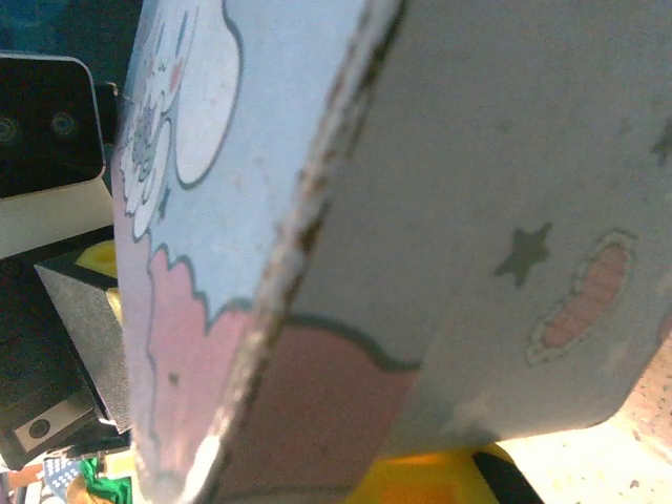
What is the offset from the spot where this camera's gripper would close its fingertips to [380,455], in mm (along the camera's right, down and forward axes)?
(5, -6, -35)

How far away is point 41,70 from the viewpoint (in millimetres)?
134

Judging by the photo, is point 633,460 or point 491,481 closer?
point 491,481

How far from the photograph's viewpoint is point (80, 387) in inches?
5.65

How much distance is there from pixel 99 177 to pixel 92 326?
2.59 inches

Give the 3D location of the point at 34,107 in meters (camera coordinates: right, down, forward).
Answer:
(-0.099, -0.049, 0.133)

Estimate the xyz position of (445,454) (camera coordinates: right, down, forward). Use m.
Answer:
(0.016, 0.030, 0.061)

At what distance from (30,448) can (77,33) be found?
653mm

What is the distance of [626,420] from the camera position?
93mm

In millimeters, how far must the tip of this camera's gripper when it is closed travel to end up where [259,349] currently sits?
52

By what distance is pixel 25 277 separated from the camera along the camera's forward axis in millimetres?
129

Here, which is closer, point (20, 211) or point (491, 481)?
point (491, 481)

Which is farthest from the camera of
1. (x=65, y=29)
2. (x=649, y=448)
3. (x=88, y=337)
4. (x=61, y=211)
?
(x=65, y=29)

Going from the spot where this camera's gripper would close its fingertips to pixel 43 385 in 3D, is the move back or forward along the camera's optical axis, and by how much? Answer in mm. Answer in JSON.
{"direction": "forward", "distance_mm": 41}

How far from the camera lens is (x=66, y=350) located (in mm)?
139

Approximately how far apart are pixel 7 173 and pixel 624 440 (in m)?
0.186

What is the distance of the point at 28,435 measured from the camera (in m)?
0.132

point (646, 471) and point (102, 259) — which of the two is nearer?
point (646, 471)

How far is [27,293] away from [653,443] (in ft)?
0.573

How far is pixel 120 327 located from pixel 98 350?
1.9 cm

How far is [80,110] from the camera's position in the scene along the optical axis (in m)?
0.145

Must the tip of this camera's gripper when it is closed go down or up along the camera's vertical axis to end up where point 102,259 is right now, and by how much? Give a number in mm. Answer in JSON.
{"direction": "up", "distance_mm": 34}

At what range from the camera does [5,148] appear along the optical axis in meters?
0.126

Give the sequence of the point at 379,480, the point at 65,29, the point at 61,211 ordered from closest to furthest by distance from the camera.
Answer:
the point at 379,480 → the point at 61,211 → the point at 65,29

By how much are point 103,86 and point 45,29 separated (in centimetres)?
57.9

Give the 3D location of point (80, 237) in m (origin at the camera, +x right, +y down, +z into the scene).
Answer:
(-0.089, -0.006, 0.142)

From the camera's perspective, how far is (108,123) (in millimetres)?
154
